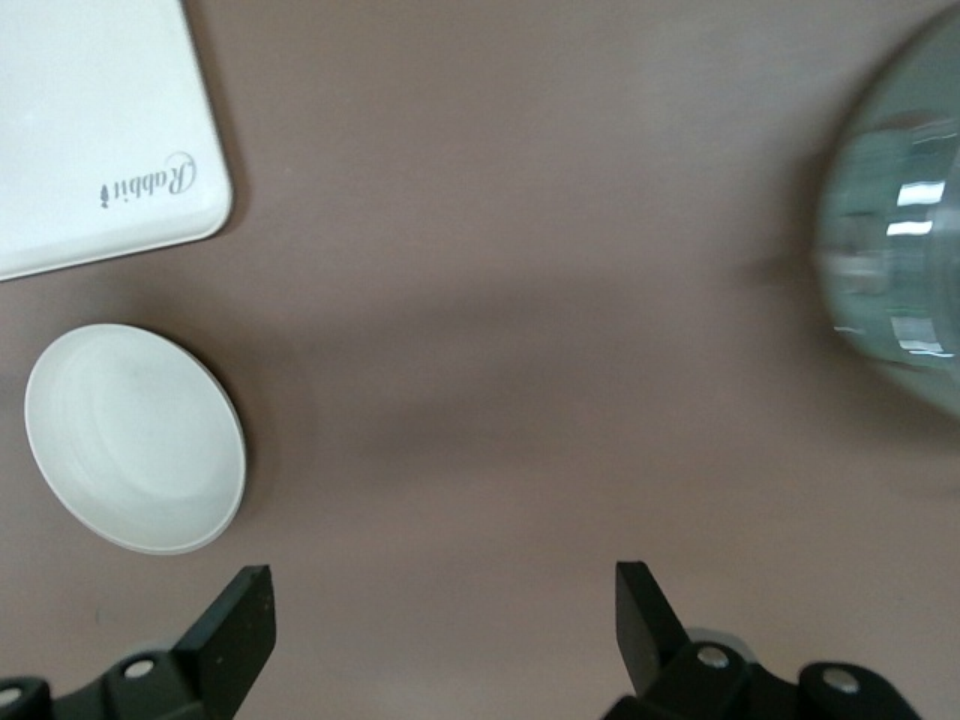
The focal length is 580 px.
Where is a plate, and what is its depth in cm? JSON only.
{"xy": [135, 434], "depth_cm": 49.1}
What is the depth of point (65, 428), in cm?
49.4
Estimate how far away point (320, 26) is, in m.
0.374
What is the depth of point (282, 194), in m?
0.409
